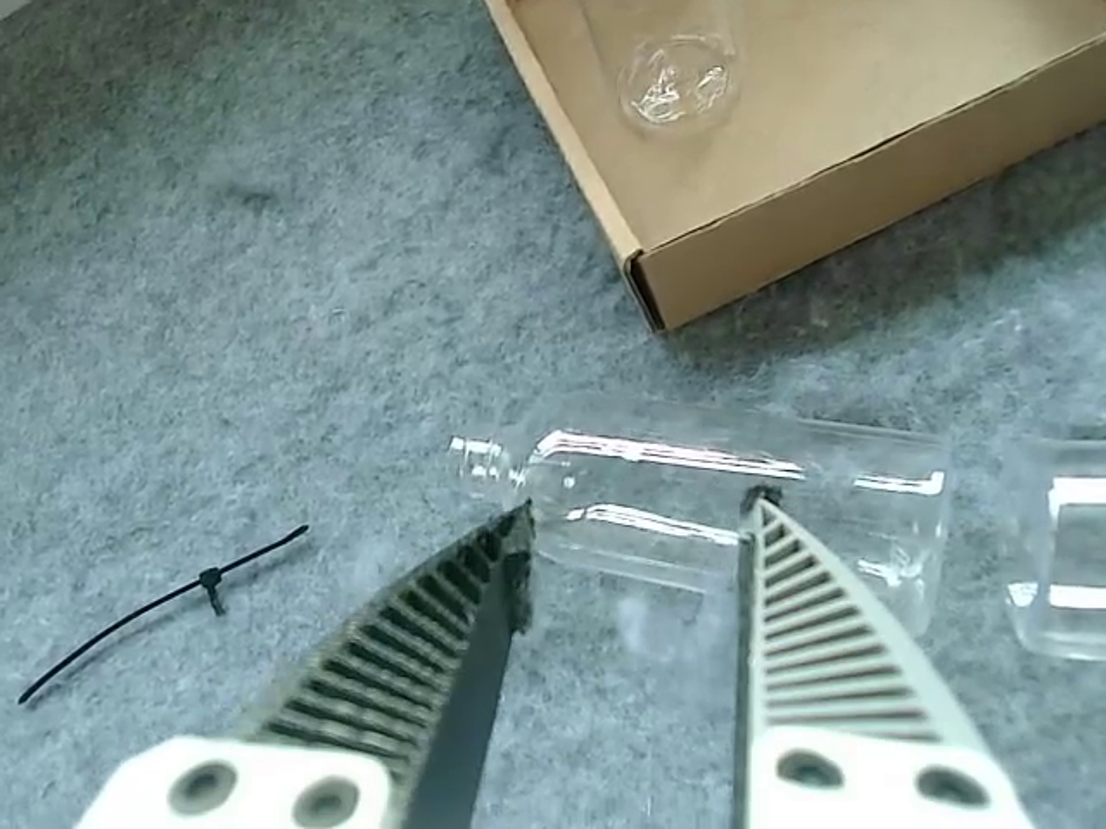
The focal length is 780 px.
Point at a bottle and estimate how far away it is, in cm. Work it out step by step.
Location: (635, 484)
Edge pixels: (455, 469), (944, 536)
Span in pixels = √((944 − 455)² + (536 − 469)²) = 494 px
Physical span ≈ 12.4 cm
Distance = focal length × physical span / span in pixels = 780 × 12.4 / 494 = 19.6 cm
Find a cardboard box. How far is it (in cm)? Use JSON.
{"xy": [882, 104], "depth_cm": 21.5}
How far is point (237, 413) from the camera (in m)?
0.252
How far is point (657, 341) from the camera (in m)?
0.214
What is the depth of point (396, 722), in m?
0.087
